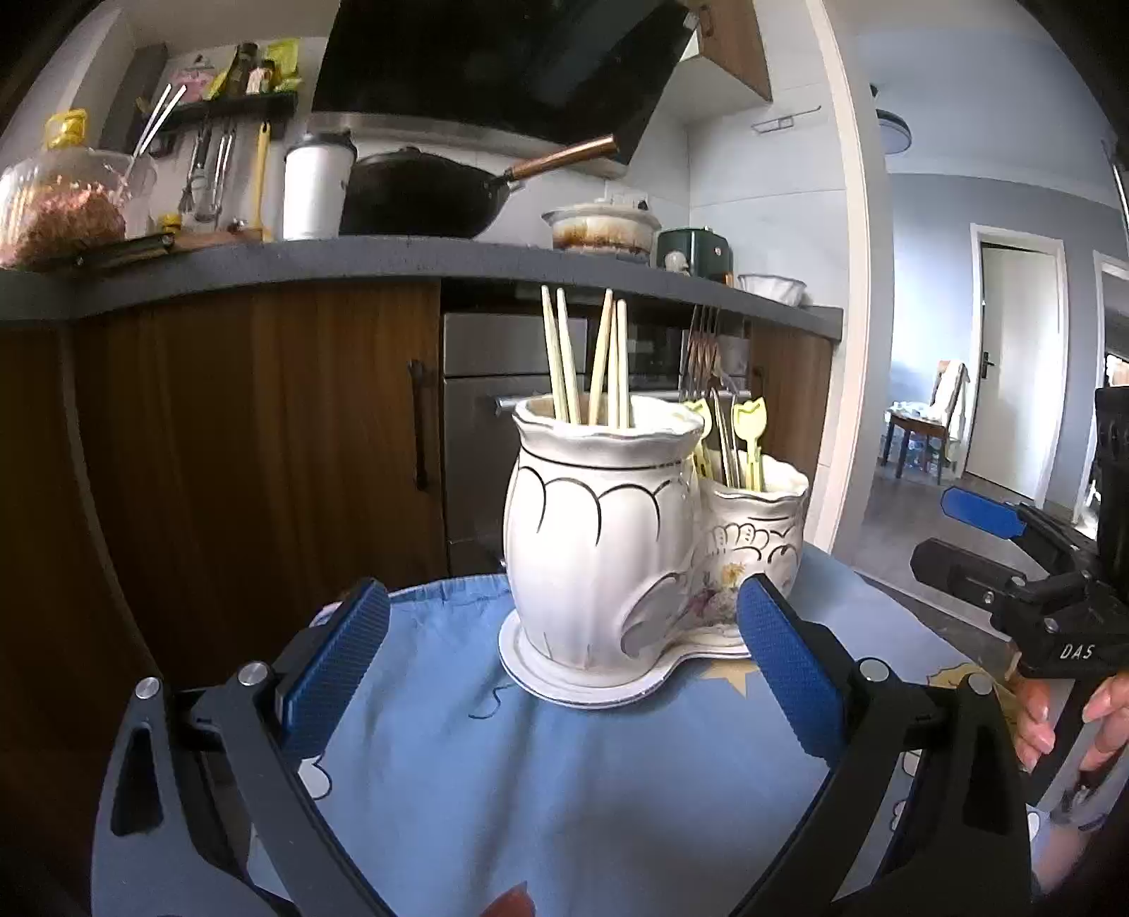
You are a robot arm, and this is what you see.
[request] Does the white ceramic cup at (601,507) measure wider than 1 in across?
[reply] yep
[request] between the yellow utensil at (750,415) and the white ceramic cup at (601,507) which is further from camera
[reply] yellow utensil
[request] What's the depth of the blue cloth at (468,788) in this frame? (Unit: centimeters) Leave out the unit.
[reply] 14.7
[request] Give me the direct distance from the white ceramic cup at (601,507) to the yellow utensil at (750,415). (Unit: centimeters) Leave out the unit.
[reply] 15.0
